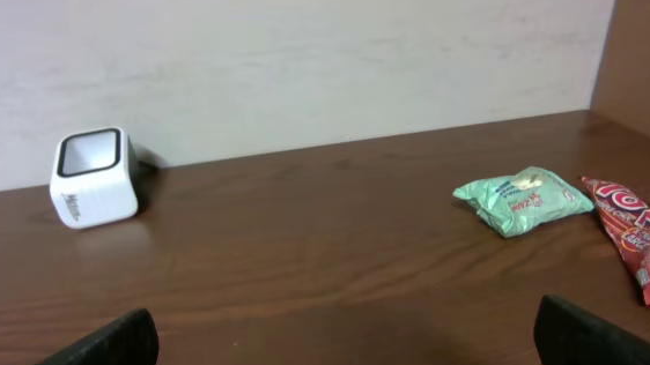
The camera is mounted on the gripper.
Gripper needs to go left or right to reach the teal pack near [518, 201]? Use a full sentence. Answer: Aligning the TCP with the teal pack near [518, 201] requires a shift to the right.
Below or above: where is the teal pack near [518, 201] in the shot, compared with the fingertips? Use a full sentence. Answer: In the shot, the teal pack near [518, 201] is above the fingertips.
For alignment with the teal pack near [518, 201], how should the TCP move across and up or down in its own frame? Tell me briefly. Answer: Move 18.7cm right and 9.1cm down.
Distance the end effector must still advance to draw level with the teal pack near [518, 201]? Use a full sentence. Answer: Counting only the direction the gripper points, the teal pack near [518, 201] is ahead of the jaw tips by 28.2cm.
